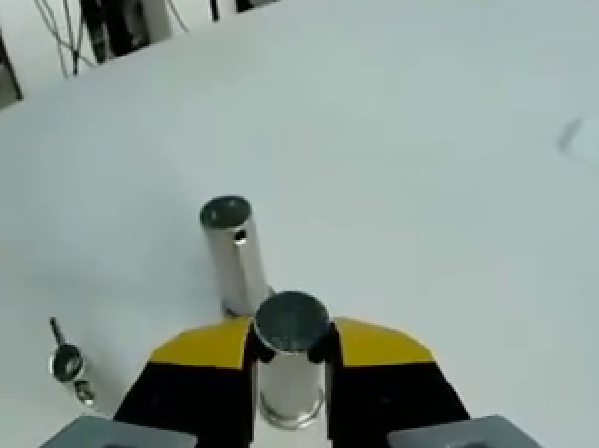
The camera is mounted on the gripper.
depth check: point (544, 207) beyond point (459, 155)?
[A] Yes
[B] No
[B] No
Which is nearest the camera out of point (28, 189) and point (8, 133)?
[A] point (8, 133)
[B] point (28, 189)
[B] point (28, 189)
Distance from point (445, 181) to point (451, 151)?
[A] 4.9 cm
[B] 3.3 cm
[B] 3.3 cm
